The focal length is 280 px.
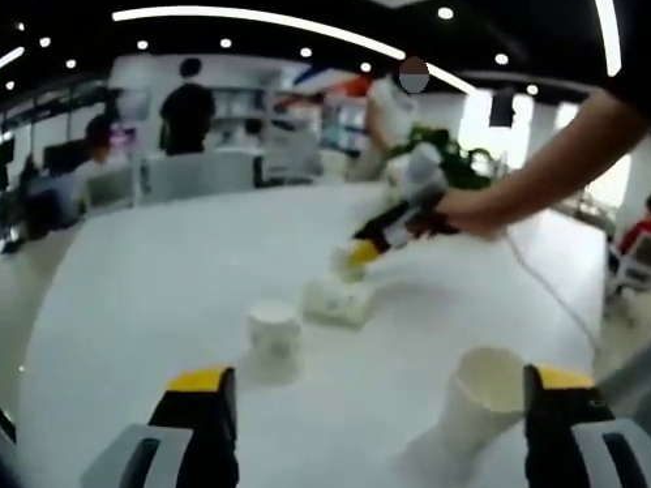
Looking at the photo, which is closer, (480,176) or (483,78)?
(480,176)

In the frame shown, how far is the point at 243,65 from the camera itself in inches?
163.60

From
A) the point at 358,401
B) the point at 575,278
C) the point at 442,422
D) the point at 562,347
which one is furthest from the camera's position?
the point at 575,278

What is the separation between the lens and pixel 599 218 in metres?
2.033

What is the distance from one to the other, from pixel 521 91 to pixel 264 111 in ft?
15.894

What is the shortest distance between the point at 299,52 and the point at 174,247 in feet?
17.767

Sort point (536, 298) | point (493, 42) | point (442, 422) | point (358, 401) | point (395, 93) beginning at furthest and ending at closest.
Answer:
point (493, 42), point (395, 93), point (536, 298), point (358, 401), point (442, 422)

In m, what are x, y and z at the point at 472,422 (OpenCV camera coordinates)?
(0.104, 0.134, 0.153)

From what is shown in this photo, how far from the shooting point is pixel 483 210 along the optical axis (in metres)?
0.322

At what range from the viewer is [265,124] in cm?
471.7

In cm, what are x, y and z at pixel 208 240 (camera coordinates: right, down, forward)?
(-28.6, -0.9, 63.0)

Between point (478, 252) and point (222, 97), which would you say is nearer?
point (478, 252)

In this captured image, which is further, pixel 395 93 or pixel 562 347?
pixel 395 93

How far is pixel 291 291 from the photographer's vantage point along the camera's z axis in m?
0.458

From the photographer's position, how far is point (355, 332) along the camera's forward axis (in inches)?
14.54

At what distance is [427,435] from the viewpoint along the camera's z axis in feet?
0.700

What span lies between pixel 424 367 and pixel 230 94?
5192 mm

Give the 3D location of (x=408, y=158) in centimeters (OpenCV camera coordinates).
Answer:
(11.3, -12.0, 36.2)

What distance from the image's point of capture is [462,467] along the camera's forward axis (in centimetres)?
17.1

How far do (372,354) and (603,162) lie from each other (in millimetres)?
388

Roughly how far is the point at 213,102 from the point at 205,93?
118mm

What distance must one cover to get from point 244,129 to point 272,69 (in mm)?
1286

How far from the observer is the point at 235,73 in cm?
414.8
